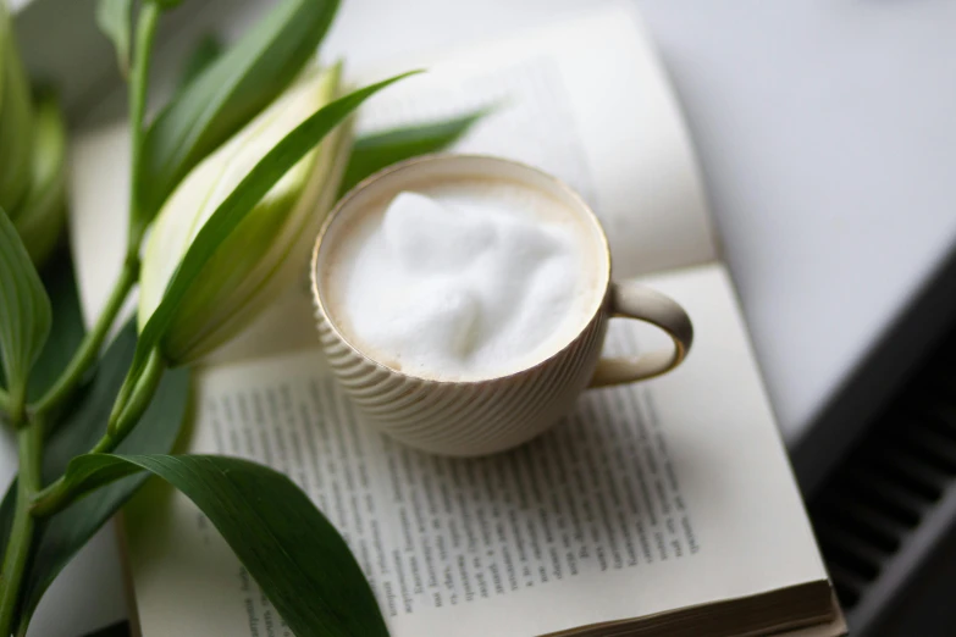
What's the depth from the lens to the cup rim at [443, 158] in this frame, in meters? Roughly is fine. 0.43 m
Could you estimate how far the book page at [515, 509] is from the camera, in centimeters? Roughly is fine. 45 cm
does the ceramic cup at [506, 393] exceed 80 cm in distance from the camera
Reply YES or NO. NO
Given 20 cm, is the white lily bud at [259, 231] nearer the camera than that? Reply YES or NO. NO
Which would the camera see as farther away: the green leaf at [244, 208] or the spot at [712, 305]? the spot at [712, 305]
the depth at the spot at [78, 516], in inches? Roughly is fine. 17 in
